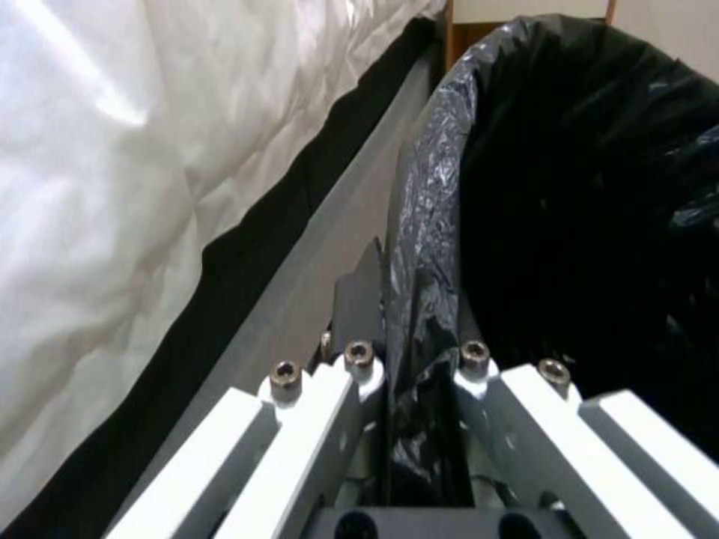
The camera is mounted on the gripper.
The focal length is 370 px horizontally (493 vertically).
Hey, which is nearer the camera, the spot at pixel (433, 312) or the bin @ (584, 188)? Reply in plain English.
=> Depth-wise, of the spot at pixel (433, 312) and the bin @ (584, 188), the nearer is the spot at pixel (433, 312).
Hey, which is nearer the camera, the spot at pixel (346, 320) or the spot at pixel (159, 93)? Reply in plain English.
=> Depth-wise, of the spot at pixel (346, 320) and the spot at pixel (159, 93), the nearer is the spot at pixel (346, 320).
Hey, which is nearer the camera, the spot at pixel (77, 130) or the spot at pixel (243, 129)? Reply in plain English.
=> Depth-wise, of the spot at pixel (77, 130) and the spot at pixel (243, 129), the nearer is the spot at pixel (77, 130).
